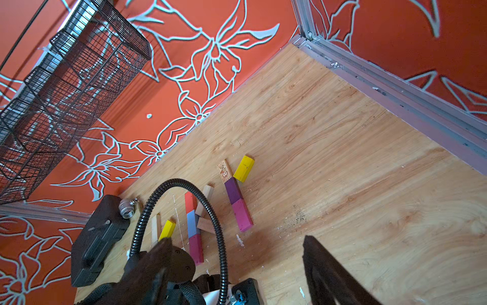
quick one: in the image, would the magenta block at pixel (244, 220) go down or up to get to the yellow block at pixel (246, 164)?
up
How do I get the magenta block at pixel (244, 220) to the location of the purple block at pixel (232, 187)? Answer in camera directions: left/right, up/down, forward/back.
left: 2.8 centimetres, up: 5.5 centimetres, forward: 5.5 centimetres
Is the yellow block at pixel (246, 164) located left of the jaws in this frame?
no
